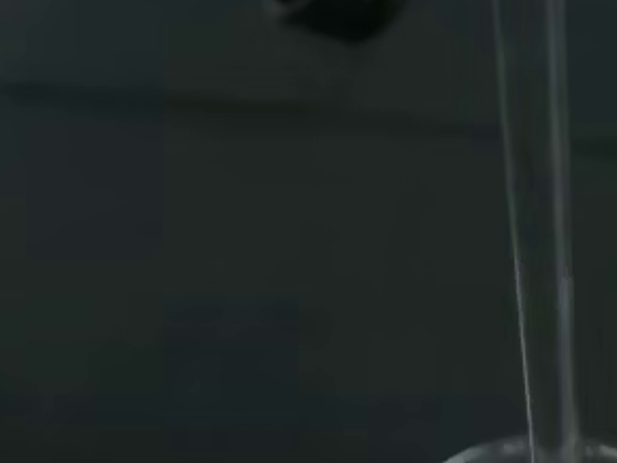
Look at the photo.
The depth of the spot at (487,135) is 501mm.
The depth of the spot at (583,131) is 495mm.
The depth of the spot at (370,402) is 406mm.
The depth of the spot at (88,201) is 504mm.
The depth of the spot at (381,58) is 552mm.
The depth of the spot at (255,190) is 494mm.
